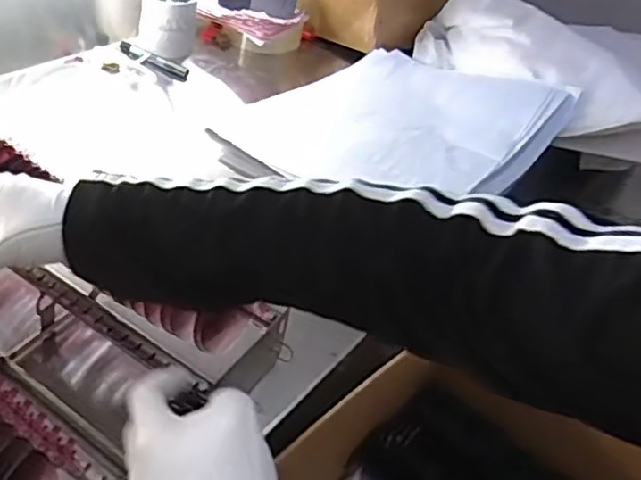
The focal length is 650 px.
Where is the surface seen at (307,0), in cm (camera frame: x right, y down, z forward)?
(-2.1, -41.4, 108.8)

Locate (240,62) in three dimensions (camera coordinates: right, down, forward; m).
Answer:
(-0.133, -0.298, 1.056)

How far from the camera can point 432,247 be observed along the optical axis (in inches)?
14.37

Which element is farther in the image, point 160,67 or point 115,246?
point 160,67

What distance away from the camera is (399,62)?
1.045 m

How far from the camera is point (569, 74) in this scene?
95.4 cm

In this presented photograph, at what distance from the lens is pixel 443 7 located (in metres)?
1.110

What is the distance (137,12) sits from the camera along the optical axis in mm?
973

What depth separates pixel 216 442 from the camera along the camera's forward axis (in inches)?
13.29

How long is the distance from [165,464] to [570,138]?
29.85 inches

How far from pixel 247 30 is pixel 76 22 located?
0.879 feet

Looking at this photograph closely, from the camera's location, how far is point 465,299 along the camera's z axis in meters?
0.351

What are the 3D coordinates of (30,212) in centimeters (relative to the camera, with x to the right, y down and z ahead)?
(-18.4, -1.7, 39.1)

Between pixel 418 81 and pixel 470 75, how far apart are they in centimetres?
7.7

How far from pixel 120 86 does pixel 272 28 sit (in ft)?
0.859

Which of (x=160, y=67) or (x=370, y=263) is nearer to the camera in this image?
(x=370, y=263)

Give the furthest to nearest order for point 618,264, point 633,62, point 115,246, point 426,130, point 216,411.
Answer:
point 633,62 > point 426,130 > point 115,246 > point 216,411 > point 618,264

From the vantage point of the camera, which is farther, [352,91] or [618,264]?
[352,91]

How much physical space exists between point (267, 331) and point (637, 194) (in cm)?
106.0

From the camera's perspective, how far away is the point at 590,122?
0.914 m

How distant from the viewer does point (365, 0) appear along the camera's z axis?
1028 millimetres

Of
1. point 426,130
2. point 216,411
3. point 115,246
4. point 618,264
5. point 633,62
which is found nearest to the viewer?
point 618,264

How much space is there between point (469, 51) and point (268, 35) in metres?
0.311
